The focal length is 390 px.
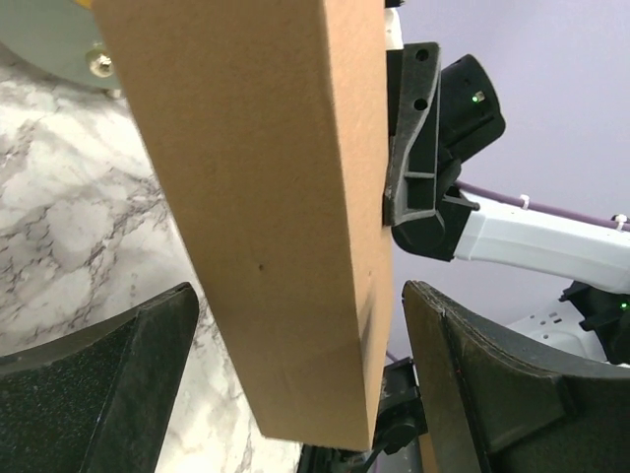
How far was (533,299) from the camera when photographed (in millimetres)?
699

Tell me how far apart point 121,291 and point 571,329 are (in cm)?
43.1

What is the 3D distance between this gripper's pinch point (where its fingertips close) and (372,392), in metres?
0.058

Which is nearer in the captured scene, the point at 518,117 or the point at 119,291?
the point at 119,291

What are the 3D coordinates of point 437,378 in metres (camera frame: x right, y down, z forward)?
(0.034, 0.040, 0.111)

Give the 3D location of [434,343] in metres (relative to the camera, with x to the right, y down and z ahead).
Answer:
(0.034, 0.030, 0.113)

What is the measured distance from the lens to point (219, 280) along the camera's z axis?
0.119 m

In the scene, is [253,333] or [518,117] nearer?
[253,333]

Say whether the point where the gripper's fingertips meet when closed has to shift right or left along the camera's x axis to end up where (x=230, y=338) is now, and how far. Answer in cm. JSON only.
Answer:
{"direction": "left", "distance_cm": 2.4}

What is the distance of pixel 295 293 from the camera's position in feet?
0.390

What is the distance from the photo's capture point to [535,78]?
0.597m

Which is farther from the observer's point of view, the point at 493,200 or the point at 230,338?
the point at 493,200

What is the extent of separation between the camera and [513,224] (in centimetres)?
34.0

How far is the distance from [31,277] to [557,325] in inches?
18.60

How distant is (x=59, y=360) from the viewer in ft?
0.242

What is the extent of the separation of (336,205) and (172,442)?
0.285m

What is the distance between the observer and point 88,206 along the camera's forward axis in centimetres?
33.0

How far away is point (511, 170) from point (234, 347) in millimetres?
635

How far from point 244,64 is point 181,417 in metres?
0.314

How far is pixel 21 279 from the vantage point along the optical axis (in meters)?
0.253

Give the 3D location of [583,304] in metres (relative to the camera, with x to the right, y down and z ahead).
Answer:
(0.278, 0.066, 0.401)

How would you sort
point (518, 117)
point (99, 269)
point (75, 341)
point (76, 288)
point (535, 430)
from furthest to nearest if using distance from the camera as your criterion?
point (518, 117), point (99, 269), point (76, 288), point (75, 341), point (535, 430)

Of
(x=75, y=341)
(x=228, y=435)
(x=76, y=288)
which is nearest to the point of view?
(x=75, y=341)

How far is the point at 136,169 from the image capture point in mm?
412

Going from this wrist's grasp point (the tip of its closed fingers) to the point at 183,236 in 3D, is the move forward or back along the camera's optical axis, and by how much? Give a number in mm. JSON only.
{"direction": "back", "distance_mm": 38}

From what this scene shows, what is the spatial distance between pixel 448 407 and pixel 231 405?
1.062 feet

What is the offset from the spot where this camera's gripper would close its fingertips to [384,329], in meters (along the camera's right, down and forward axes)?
(0.041, 0.026, 0.047)
